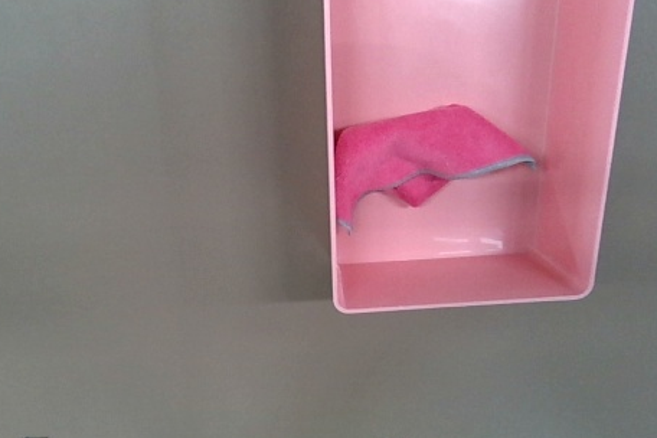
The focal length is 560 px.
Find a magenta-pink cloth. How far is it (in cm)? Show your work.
Pixel: (409, 154)
Edges: (336, 183), (497, 127)
Apparent span = √((497 − 336)² + (183 − 127)²) = 170 px
Real span ≈ 16.2 cm
Depth = focal length × real span ÷ apparent span = 560 × 16.2 ÷ 170 = 53.4 cm
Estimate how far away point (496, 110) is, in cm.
55.6
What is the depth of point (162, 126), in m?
0.563
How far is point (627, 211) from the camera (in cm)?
58.8
